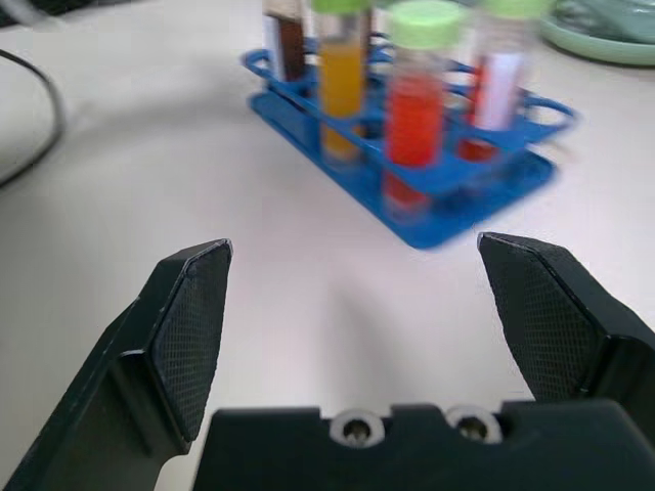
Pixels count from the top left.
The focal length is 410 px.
camera-to-red tube at x=413, y=102 distance: 19 cm
camera-to-point x=410, y=52 distance: 17 cm
camera-to-point x=315, y=121 distance: 28 cm
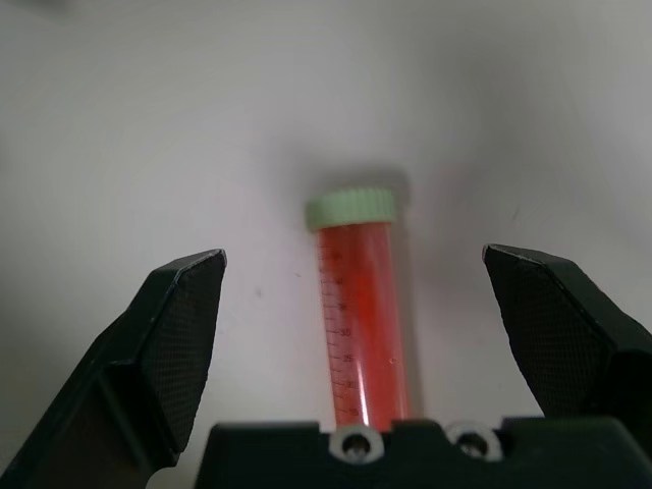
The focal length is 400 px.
camera-to-red test tube at x=358, y=307 distance: 14 cm
camera-to-point x=573, y=319 distance: 7 cm
camera-to-point x=589, y=326 distance: 6 cm
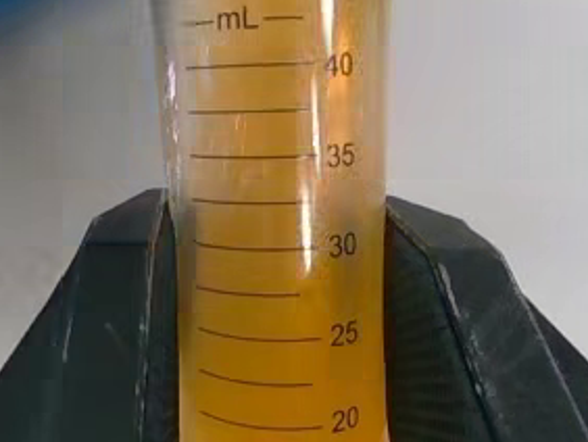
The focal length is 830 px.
camera-to-point x=522, y=345 distance: 7 cm
camera-to-yellow tube at x=267, y=169 distance: 8 cm
camera-to-point x=247, y=290 distance: 9 cm
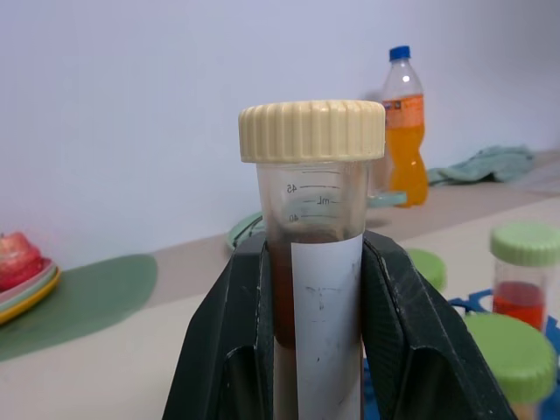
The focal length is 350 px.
camera-to-tube at x=313, y=200 distance: 7 cm
camera-to-point x=250, y=297 distance: 7 cm
camera-to-point x=272, y=276 distance: 9 cm
